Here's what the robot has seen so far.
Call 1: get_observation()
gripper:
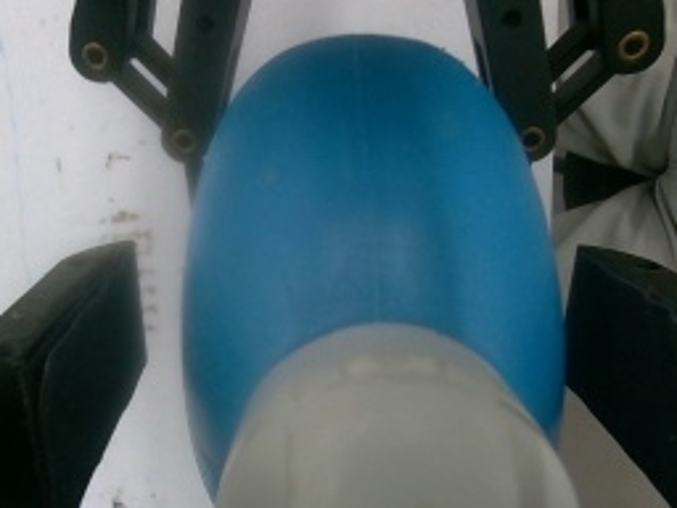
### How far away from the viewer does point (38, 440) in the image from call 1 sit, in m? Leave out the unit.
0.080

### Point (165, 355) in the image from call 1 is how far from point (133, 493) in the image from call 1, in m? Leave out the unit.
0.093

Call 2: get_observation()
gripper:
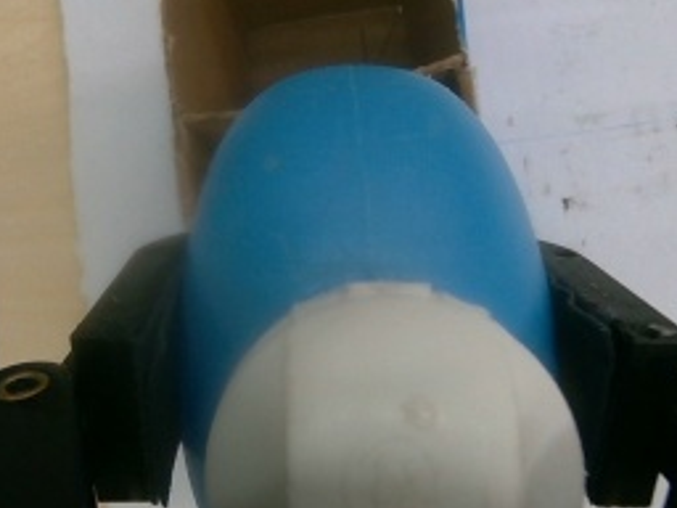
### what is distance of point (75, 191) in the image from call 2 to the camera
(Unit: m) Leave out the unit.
0.374

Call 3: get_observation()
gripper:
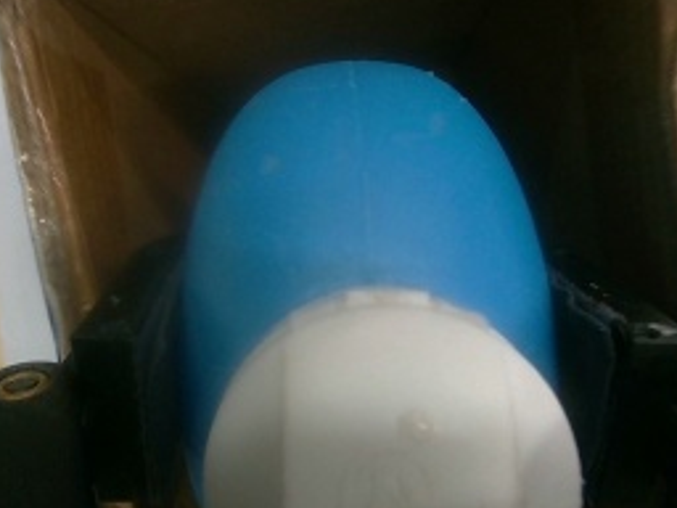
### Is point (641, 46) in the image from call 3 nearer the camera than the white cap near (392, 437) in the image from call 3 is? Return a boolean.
false

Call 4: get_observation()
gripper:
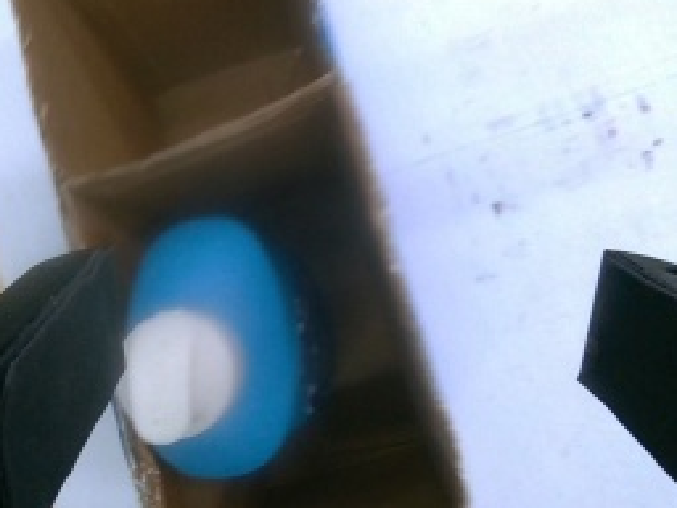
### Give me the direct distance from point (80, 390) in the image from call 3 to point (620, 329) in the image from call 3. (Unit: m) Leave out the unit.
0.068

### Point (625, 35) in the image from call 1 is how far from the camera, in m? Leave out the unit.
0.086

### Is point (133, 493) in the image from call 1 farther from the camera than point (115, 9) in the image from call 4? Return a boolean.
true

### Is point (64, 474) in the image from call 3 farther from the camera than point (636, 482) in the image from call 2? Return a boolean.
false

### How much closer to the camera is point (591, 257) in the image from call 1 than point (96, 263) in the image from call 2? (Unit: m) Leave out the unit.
0.258

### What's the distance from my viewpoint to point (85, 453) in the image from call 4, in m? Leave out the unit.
0.338

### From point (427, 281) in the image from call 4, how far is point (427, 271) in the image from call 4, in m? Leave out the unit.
0.006

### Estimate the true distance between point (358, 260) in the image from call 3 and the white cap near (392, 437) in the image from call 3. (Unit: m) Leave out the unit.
0.024

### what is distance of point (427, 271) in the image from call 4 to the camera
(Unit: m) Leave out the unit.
0.338

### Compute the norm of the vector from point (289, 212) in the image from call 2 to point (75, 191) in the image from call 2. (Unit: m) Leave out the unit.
0.344

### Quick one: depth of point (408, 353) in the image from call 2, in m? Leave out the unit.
0.062

